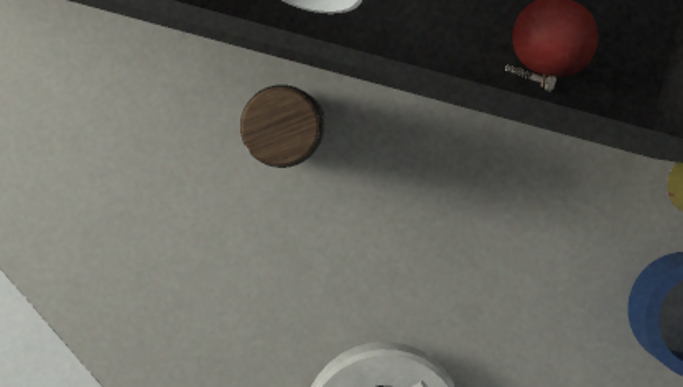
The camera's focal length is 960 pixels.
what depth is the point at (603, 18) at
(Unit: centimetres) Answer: Around 80.0 cm.
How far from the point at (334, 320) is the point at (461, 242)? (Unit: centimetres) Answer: Around 12.7 cm.
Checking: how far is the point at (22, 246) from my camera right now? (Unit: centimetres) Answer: Around 81.9 cm.
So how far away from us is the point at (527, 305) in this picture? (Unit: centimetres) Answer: Around 82.3 cm.
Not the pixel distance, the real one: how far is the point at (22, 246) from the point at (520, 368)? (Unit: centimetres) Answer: Around 43.5 cm.
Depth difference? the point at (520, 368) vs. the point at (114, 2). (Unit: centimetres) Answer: Around 19.0 cm.
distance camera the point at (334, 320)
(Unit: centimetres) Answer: Around 82.4 cm.
